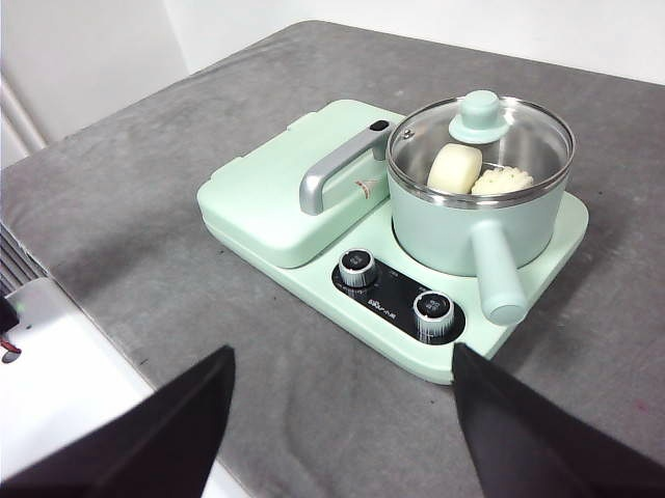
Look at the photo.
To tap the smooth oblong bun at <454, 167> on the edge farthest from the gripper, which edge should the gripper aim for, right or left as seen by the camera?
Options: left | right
right
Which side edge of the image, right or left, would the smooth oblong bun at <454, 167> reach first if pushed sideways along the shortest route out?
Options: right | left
right
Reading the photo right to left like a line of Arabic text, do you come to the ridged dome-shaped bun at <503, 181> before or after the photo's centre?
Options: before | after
before
